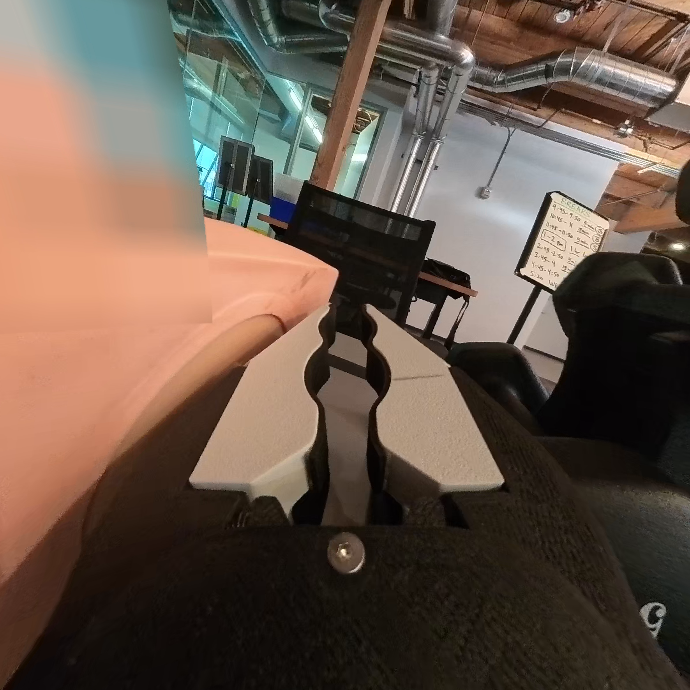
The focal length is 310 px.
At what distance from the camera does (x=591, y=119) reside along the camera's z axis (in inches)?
128.20

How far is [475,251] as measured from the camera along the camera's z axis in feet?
13.962

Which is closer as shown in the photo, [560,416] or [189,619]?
[189,619]

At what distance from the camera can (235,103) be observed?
405.9 cm

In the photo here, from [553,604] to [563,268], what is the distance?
1.188 m

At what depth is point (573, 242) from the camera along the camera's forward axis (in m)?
0.996

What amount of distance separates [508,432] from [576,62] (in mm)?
3652

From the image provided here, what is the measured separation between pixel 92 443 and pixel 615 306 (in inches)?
9.33

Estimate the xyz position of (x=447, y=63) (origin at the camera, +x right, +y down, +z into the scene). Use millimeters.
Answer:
(829, -2270, 2434)

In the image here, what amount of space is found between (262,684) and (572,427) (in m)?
0.195

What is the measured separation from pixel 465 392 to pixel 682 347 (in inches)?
4.16

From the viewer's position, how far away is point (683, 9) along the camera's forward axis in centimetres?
202.0

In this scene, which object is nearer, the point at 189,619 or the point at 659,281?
the point at 189,619

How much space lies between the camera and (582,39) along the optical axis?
295.5 centimetres

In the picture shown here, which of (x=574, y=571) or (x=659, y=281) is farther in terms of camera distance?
(x=659, y=281)

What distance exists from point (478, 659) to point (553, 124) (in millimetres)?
5084

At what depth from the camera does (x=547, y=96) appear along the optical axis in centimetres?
338.2

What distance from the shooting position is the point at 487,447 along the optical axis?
7.2 cm

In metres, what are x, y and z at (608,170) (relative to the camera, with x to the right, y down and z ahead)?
(3.319, -2.198, 3.802)

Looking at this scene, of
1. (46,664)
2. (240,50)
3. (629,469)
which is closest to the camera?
(46,664)

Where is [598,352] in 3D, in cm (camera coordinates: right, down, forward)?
(14.2, 0.3, 17.2)

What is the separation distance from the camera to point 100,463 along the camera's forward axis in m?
0.080

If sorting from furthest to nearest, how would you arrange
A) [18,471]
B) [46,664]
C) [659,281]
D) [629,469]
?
[659,281], [629,469], [18,471], [46,664]
